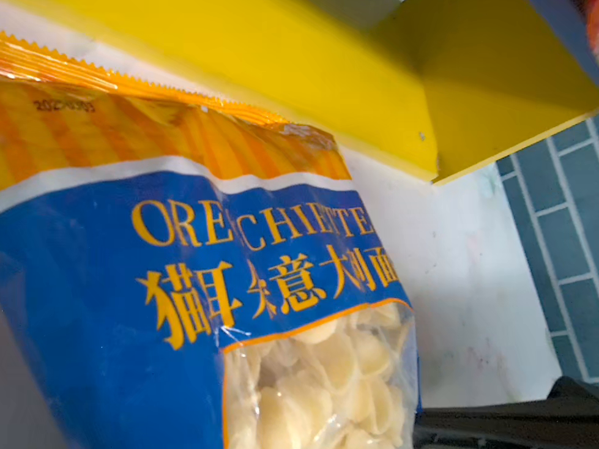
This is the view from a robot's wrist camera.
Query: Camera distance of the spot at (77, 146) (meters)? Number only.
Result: 0.111
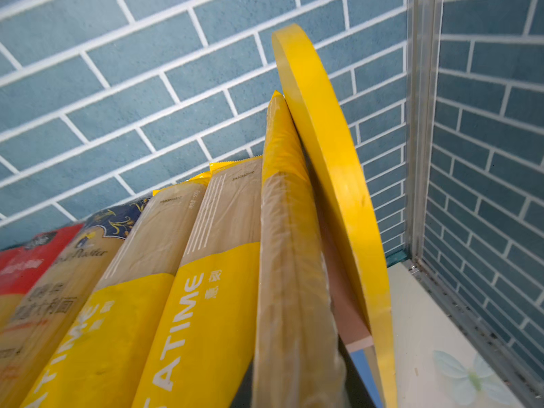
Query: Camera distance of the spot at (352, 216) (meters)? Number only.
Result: 0.085
